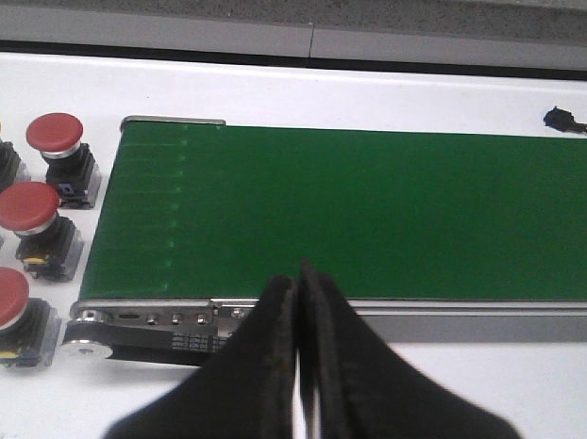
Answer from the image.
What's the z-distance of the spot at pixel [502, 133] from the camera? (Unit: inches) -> around 19.5 in
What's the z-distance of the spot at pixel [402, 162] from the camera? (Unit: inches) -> around 14.3 in
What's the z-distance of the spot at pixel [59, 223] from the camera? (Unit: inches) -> around 13.2 in
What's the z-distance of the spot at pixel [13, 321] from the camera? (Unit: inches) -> around 10.6 in
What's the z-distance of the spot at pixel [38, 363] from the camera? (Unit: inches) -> around 12.2 in
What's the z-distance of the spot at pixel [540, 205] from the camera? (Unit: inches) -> around 13.8 in
